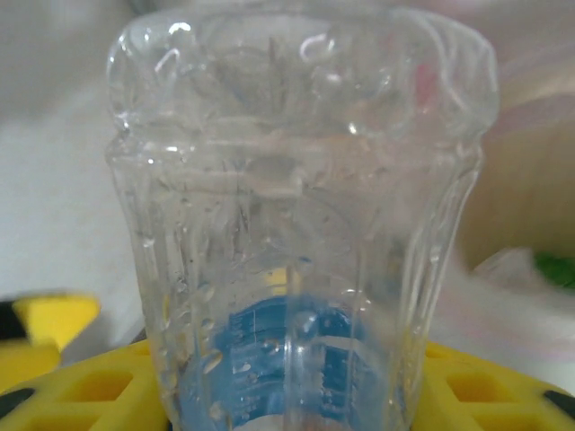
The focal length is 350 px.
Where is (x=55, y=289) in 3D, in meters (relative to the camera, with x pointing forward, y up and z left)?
(0.678, -0.138, 0.449)

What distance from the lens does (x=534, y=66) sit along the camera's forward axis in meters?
0.312

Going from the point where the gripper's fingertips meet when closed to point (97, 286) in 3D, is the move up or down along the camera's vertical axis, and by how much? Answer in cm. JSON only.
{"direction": "down", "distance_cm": 10.7}

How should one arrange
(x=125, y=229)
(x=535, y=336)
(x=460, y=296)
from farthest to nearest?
(x=125, y=229) → (x=460, y=296) → (x=535, y=336)

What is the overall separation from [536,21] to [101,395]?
0.501 m

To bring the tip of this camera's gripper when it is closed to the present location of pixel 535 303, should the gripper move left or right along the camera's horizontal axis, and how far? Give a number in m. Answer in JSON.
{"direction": "right", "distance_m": 0.125}

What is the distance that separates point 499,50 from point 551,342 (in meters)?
0.374

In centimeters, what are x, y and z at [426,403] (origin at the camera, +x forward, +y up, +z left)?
(7.1, -3.7, -2.8)

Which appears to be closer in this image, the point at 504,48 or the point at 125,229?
the point at 504,48

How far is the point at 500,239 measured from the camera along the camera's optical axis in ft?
1.375

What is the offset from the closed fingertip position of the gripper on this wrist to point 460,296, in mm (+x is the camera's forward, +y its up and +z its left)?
(126, -13, -107)

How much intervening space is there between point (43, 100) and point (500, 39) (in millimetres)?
719

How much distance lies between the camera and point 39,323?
283 millimetres

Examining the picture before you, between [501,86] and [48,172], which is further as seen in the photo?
[48,172]

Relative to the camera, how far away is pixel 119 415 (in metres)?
0.060

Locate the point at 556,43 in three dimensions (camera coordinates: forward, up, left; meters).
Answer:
(0.384, 0.191, -0.294)

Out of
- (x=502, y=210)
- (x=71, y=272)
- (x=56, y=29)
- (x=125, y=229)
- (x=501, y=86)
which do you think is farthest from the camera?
(x=125, y=229)

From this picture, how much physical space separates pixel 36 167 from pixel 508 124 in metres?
0.728

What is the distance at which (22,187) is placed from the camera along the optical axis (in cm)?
62.0

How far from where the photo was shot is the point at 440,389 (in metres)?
0.066

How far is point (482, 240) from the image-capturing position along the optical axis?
0.412 m

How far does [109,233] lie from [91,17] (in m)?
0.418

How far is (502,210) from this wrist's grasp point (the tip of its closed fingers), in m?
0.393

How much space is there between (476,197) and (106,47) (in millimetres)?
714

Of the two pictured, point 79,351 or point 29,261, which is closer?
point 29,261

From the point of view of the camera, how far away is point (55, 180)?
656 mm

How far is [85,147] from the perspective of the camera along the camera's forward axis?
687 millimetres
